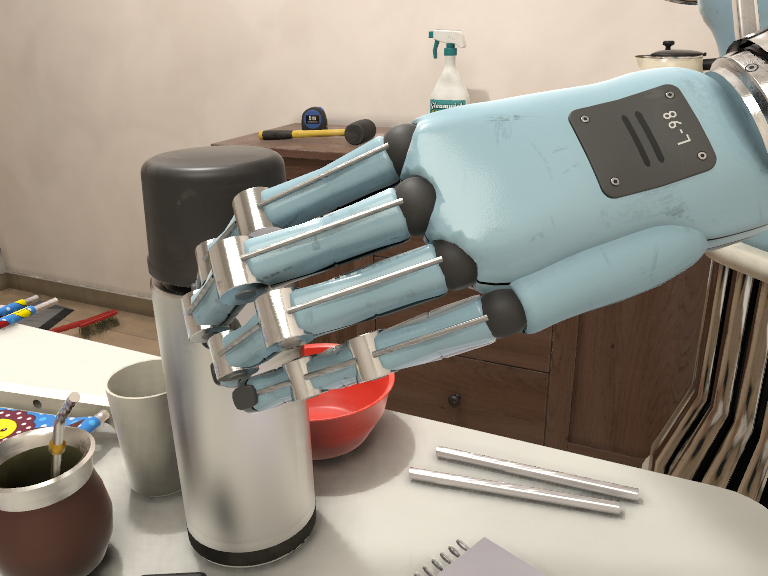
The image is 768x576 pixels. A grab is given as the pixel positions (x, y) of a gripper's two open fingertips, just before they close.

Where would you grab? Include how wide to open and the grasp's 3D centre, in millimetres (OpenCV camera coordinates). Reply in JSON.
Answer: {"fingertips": [[481, 505], [495, 476]], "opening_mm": 40, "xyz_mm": [84, 162, 548]}

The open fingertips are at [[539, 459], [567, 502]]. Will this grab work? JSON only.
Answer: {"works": false, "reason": "blocked"}

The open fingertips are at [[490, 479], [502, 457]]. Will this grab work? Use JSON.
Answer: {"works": true}

